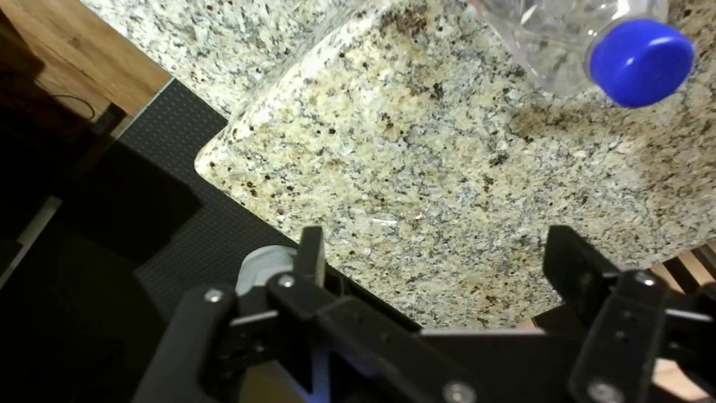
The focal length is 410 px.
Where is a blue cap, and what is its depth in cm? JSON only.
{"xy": [642, 55], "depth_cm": 15.1}
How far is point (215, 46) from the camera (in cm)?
43.0
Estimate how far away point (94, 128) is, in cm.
142.4
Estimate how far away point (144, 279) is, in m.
1.935
